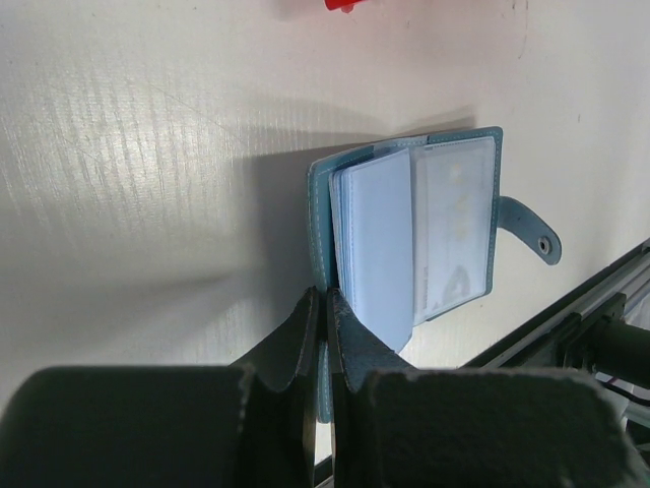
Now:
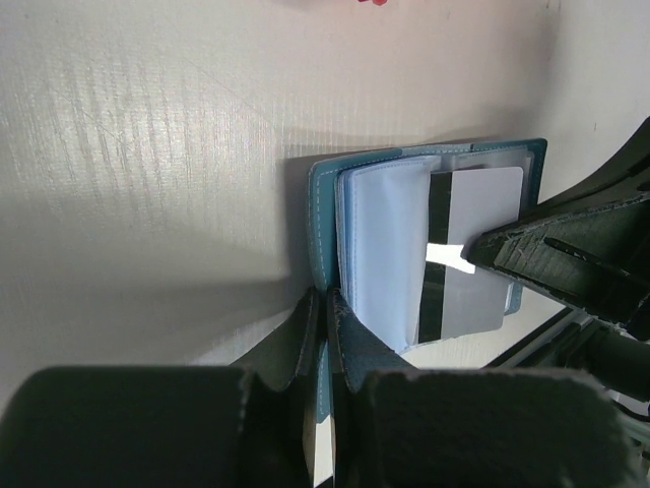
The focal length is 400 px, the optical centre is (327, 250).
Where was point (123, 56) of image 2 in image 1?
[96, 88]
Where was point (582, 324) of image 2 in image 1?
[583, 314]
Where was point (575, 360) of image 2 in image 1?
[576, 350]
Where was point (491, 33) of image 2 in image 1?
[454, 36]
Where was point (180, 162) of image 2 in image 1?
[153, 176]
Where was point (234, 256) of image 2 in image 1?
[209, 257]
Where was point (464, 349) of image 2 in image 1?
[451, 339]
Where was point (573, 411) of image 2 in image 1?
on the gripper
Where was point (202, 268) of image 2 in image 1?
[180, 269]
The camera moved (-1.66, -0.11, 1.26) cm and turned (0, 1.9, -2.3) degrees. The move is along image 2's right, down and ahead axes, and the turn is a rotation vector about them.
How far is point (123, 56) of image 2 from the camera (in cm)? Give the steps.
Match in image 1: (96, 88)
Lens distortion: small
Without the rotation = (96, 88) rotated by (0, -1.9, 2.3) degrees = (85, 75)
Parallax in x = 85 - 123 = -38 px
Pixels from centre = 85 - 327 = -242 px
Depth = (focal length * move right - pixels from centre * move ahead) / parallax = (400 * (-1.66) - (-242) * 1.26) / (-38) = (-664 - (-304.92)) / (-38) = -359.08 / (-38) = 9.4 cm
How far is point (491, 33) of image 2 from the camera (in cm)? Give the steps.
Match in image 1: (454, 36)
Lens distortion: small
Without the rotation = (454, 36) rotated by (0, -1.9, 2.3) degrees = (448, 43)
Parallax in x = 448 - 491 = -43 px
Pixels from centre = 448 - 327 = 121 px
Depth = (focal length * move right - pixels from centre * move ahead) / parallax = (400 * (-1.66) - 121 * 1.26) / (-43) = (-664 - 152.46) / (-43) = -816.46 / (-43) = 19.0 cm
